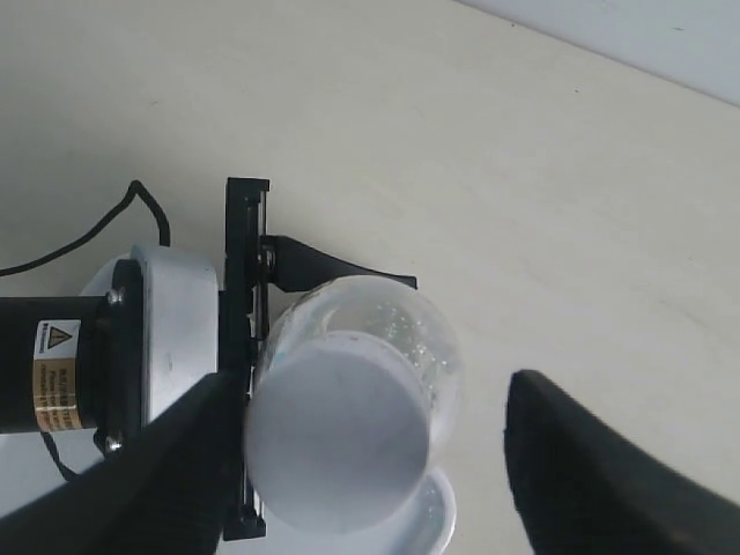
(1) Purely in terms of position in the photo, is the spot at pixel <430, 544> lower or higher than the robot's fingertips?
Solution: lower
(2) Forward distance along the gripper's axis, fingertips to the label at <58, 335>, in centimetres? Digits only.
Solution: 9.3
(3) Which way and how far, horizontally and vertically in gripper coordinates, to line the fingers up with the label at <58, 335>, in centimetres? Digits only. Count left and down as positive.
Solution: (+11.7, +3.0)
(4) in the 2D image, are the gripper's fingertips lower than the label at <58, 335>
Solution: yes
